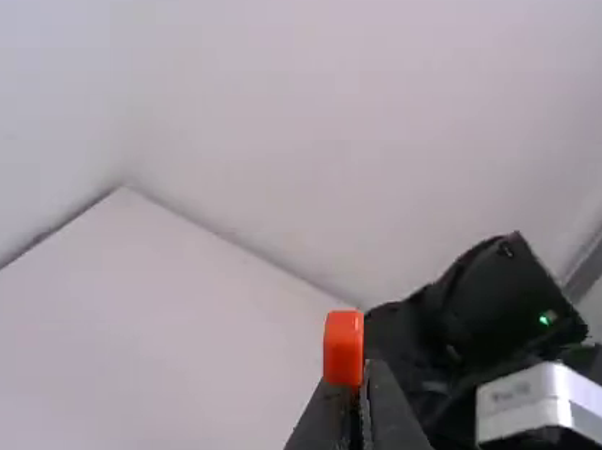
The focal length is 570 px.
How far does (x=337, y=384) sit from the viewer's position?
84 millimetres

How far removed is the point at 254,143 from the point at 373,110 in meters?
0.215

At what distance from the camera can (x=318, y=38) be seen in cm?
88.4

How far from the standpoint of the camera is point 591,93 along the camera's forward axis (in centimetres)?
82.4

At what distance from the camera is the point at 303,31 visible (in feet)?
2.903

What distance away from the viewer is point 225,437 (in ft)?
2.314

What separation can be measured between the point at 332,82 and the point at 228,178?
0.258 metres

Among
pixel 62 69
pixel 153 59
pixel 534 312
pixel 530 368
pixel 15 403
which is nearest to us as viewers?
pixel 530 368

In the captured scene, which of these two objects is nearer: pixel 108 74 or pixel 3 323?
pixel 3 323

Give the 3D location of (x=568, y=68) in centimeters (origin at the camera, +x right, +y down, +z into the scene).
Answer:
(40.9, -24.0, 81.6)

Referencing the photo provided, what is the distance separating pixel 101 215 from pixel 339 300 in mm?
441

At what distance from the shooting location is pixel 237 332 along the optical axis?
2.848ft

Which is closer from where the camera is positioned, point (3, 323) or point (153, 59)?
point (3, 323)

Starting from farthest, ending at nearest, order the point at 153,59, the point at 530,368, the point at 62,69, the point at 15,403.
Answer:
the point at 153,59
the point at 62,69
the point at 15,403
the point at 530,368

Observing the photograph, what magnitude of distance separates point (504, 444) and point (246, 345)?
0.660 metres

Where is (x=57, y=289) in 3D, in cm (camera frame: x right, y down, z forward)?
(-32.3, 8.4, 78.6)

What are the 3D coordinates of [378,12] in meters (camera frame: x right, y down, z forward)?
(0.120, -0.329, 0.846)

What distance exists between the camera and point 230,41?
3.010 ft

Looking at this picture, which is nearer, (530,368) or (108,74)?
(530,368)

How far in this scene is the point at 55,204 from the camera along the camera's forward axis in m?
0.856

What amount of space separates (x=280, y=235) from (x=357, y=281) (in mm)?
165

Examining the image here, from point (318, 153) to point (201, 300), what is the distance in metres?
0.308

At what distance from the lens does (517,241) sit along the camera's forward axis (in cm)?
28.9
